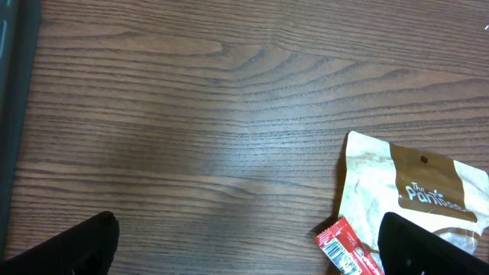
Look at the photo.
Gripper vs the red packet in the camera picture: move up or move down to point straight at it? down
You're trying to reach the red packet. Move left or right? right
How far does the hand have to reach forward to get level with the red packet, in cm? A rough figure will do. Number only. 8
